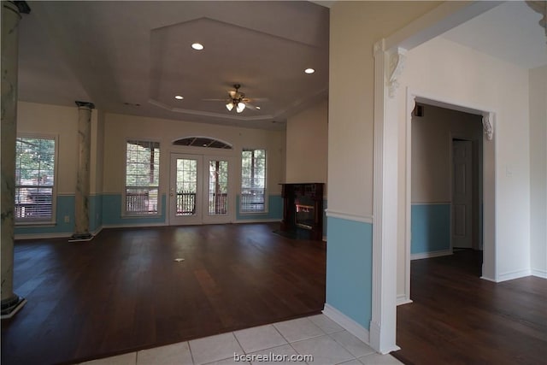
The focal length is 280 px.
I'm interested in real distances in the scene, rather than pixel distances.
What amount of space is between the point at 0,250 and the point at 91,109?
4420 mm

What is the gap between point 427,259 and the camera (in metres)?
4.35

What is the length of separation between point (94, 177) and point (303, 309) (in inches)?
227

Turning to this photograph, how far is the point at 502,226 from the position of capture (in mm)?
3545

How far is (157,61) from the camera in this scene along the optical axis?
4.13 m

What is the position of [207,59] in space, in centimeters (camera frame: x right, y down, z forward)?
(-96, -179, 403)

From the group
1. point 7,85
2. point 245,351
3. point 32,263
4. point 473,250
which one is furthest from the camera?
point 473,250

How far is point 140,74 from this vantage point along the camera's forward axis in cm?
446

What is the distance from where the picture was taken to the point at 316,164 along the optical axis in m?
6.07

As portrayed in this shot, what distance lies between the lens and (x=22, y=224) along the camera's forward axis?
18.8 ft

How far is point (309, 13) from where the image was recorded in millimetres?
2807

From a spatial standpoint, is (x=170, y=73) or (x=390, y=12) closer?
(x=390, y=12)

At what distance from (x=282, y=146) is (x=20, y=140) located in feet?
21.0

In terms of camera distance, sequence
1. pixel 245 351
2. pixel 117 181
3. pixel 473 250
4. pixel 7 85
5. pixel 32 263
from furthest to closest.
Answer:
1. pixel 117 181
2. pixel 473 250
3. pixel 32 263
4. pixel 7 85
5. pixel 245 351

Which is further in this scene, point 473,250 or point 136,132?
point 136,132

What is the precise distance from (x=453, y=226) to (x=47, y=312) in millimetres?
6102

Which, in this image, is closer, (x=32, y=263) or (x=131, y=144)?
(x=32, y=263)

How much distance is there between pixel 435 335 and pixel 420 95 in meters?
2.20

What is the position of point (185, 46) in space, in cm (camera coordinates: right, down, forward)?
(-117, -179, 365)

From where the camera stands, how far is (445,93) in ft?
9.96

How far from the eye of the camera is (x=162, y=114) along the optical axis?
695 cm

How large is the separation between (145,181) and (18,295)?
15.5ft

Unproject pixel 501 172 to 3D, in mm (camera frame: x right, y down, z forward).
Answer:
(2917, -131, 3545)
